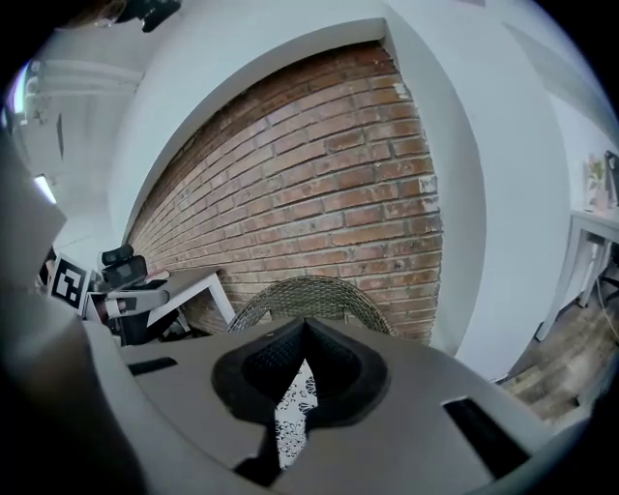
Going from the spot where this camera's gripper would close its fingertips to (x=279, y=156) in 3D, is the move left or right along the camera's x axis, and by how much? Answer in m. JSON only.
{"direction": "left", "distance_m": 0.100}

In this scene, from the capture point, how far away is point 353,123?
14.12 inches

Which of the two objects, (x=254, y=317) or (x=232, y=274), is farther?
(x=232, y=274)

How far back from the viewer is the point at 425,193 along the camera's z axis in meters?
0.358

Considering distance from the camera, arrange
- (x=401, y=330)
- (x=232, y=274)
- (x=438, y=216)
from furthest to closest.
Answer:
(x=232, y=274)
(x=401, y=330)
(x=438, y=216)

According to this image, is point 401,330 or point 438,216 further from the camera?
point 401,330

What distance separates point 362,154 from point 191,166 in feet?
2.708

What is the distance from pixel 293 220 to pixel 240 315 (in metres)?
0.402

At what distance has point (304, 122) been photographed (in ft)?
1.305

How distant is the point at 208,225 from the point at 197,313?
3.165 feet

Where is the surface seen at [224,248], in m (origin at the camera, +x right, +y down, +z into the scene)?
(-0.423, 0.017, 0.669)

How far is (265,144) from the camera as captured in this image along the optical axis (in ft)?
1.504

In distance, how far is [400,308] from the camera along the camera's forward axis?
0.482 meters

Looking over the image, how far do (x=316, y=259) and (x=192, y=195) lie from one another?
744mm

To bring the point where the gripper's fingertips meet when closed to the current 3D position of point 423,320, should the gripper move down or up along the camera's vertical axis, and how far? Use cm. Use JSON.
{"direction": "down", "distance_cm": 25.0}

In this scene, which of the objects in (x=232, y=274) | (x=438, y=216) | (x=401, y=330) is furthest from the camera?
(x=232, y=274)

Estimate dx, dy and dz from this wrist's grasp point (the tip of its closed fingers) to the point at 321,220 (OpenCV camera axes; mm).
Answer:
(47, -136, 377)

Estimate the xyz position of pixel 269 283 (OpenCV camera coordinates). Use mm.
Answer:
(-183, 174, 639)

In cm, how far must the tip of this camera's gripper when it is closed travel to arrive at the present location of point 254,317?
48.5

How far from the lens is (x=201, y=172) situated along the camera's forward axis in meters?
0.585

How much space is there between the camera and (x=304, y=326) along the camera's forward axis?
0.097 meters

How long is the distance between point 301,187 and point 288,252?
9.73 inches

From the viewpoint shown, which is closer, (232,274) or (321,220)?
(321,220)

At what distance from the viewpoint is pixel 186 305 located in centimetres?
112.7

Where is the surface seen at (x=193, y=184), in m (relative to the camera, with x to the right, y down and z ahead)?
(-0.615, -0.327, 0.623)

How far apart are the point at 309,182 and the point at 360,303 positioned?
0.408 metres

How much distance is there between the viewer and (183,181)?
25.45 inches
